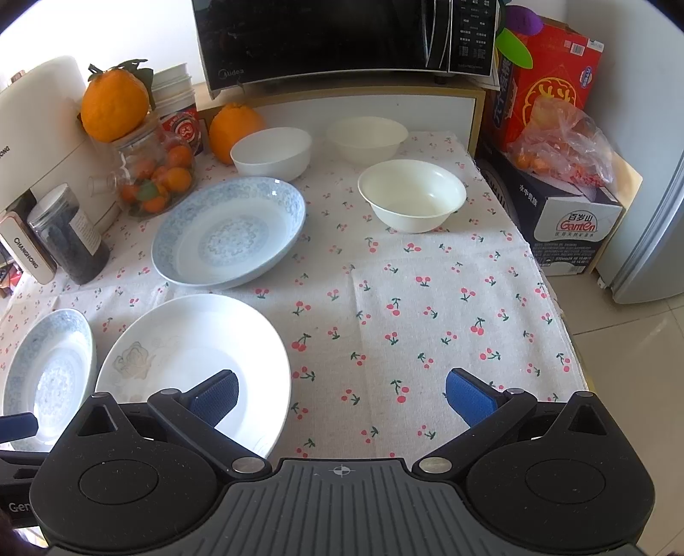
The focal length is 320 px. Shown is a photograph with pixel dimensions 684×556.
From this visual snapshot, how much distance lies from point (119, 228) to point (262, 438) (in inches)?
14.84

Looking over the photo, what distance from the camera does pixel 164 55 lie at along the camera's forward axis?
34.9cm

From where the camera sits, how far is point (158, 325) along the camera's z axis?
24.8cm

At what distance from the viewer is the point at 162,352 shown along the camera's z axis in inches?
9.61

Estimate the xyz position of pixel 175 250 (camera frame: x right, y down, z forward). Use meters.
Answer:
(-0.189, -0.051, 0.324)

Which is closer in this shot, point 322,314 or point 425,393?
point 425,393

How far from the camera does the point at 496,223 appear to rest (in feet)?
1.067

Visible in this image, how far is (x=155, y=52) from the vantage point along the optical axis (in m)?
0.343

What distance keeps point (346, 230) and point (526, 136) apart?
1.687 ft

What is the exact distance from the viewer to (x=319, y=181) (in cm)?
39.7

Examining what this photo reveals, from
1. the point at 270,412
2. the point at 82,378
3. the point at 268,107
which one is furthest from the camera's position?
the point at 268,107

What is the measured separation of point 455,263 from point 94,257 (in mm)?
423

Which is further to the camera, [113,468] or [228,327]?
[228,327]

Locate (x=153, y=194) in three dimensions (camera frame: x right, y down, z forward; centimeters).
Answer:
(-25.1, -13.3, 35.3)

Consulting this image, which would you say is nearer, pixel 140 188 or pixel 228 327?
pixel 228 327

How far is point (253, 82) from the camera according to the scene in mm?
378

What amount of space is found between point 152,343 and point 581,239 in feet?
2.597

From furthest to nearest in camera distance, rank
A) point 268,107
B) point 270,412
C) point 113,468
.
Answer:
point 268,107 > point 270,412 > point 113,468

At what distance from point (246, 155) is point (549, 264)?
0.670 metres

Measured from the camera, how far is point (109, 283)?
30.6cm

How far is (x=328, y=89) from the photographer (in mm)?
440

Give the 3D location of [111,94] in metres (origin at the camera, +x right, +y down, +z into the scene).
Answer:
(-0.269, -0.233, 0.240)

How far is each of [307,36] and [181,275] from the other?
1.184 feet
